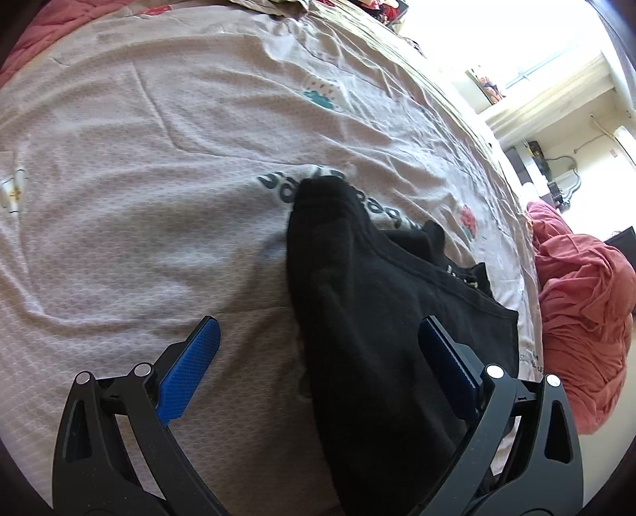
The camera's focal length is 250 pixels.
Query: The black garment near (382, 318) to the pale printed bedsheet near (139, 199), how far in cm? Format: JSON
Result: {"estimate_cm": 15.6}
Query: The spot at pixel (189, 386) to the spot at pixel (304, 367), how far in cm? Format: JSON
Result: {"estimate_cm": 6.9}
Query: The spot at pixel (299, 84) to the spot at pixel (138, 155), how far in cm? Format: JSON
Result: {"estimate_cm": 17.6}
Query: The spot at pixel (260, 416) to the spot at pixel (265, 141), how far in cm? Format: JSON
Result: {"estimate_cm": 18.0}
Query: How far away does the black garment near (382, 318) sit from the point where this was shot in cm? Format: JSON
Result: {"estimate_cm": 14.1}
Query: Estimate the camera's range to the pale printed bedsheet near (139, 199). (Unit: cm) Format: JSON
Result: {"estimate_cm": 10.4}
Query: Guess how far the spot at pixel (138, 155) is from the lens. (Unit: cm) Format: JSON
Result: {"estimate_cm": 11.1}
